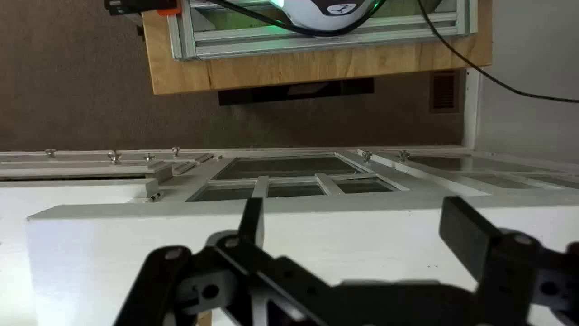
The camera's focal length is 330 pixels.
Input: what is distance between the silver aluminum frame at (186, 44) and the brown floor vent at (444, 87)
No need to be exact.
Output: 1086 mm
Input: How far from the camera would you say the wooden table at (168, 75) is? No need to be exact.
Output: 574 mm
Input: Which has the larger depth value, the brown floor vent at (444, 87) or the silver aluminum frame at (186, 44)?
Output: The brown floor vent
